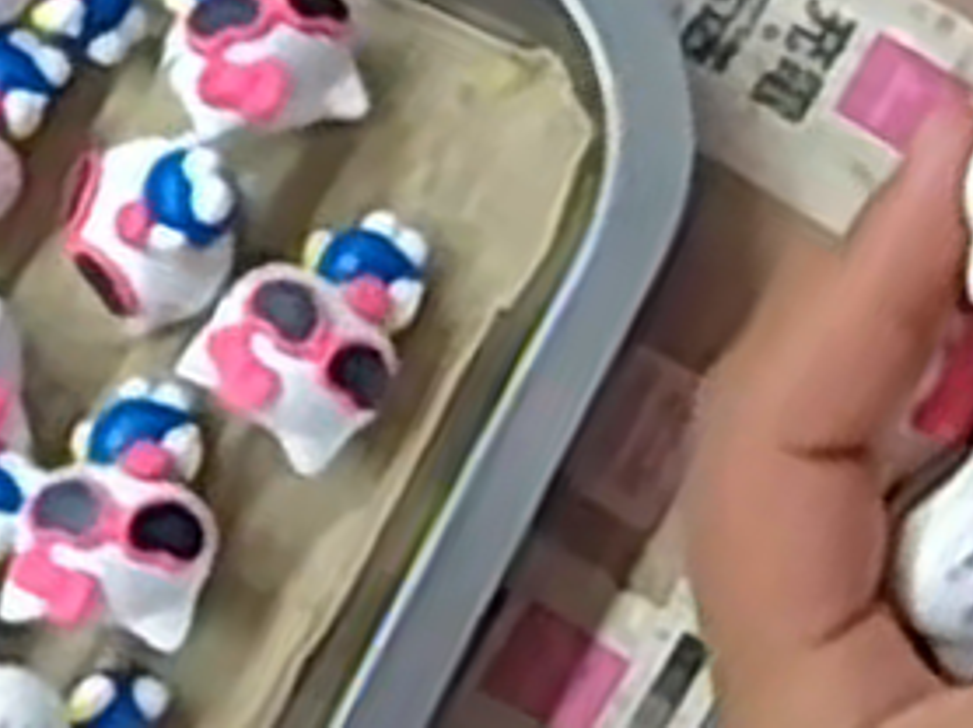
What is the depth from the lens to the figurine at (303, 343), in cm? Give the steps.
Edges: (407, 224), (247, 421)
Actual size across the view ≈ 3.5 cm
Size in pixels = √((407 - 247)² + (421 - 224)²) = 254 px
Focal length ≈ 2580 px
Distance = focal length · actual size / size in pixels = 2580 · 3.5 / 254 = 35.6 cm
